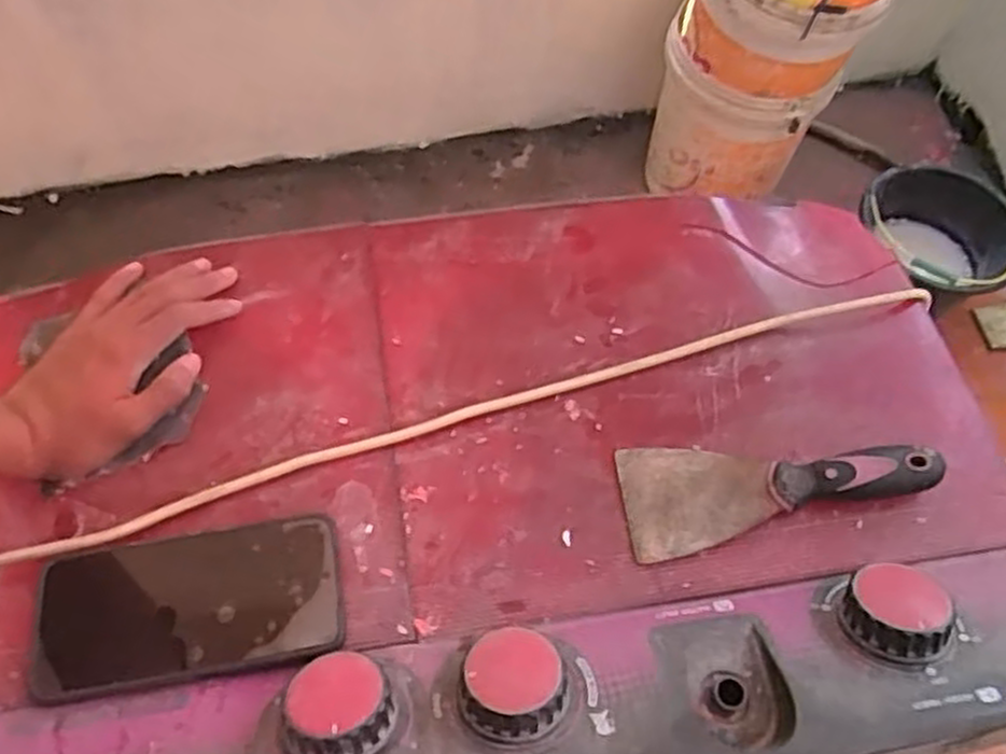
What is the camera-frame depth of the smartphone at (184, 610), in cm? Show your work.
Opposite edges: (35, 634), (339, 582)
Physical span parallel to the image plane: about 17.4 cm
Apparent span = sqrt((339 - 35)^2 + (634 - 582)^2) = 308 px
Focal length: about 850 px
Depth = focal length * physical span / apparent span = 850 * 17.4 / 308 = 48.0 cm
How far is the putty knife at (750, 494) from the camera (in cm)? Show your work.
Opposite edges: (616, 476), (946, 472)
Physical span parallel to the image plane: about 20.2 cm
Apparent span = sqrt((946 - 616)^2 + (476 - 472)^2) = 330 px
Depth = focal length * physical span / apparent span = 850 * 20.2 / 330 = 52.0 cm
